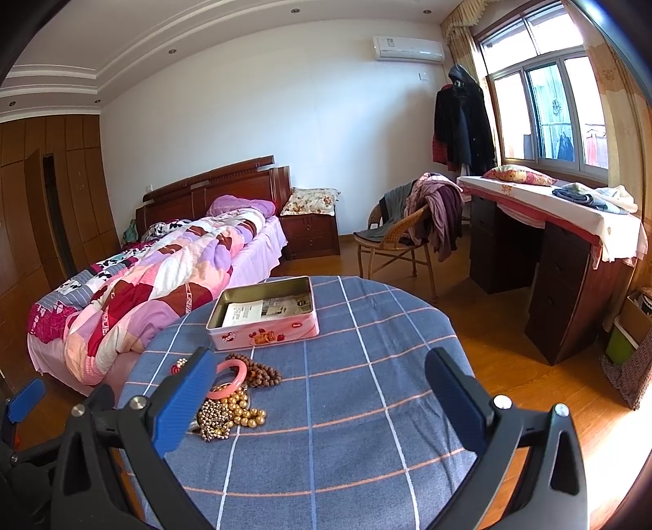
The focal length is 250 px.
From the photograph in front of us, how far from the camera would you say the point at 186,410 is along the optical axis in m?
0.075

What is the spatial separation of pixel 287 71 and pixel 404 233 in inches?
87.72

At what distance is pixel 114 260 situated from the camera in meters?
1.553

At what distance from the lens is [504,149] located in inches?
70.37

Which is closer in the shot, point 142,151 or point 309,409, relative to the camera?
point 309,409

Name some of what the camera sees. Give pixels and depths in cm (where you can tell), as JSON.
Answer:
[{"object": "dark desk", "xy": [562, 261]}, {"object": "tin", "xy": [265, 332], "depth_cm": 40.7}, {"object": "wooden floor", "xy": [509, 338], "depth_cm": 102.8}]

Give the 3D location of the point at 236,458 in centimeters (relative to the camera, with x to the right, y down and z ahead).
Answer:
(-9.1, 20.1, 21.5)

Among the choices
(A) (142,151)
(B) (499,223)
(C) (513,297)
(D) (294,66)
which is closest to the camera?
(B) (499,223)

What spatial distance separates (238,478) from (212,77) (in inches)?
130.26

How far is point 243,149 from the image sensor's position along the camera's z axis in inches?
93.17

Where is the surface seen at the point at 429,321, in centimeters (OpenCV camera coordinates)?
(18.7, 7.2, 38.8)

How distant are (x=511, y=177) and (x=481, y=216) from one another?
37.7cm

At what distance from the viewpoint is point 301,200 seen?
90.91 inches

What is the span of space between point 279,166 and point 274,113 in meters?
0.618

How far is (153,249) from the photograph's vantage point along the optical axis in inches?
50.02

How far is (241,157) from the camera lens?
7.891 ft

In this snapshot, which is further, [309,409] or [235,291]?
[235,291]

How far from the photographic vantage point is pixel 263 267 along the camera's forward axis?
167.3 cm
